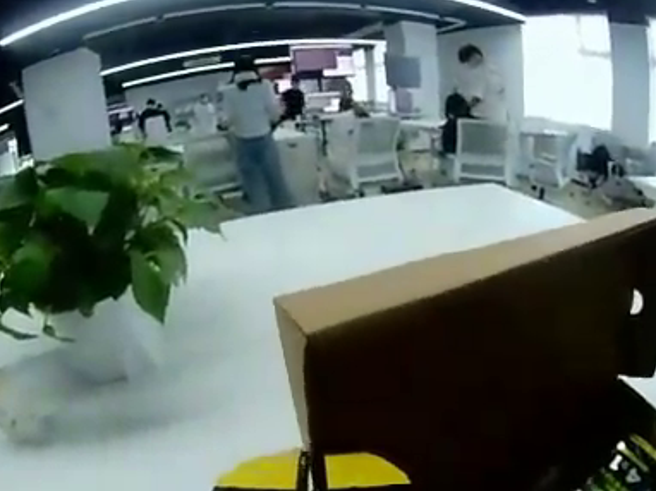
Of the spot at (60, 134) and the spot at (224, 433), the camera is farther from the spot at (60, 134).
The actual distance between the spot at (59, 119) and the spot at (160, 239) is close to 5.31 meters.
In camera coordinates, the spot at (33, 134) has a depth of 3.66 meters.
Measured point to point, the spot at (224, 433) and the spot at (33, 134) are 5.45 meters apart.
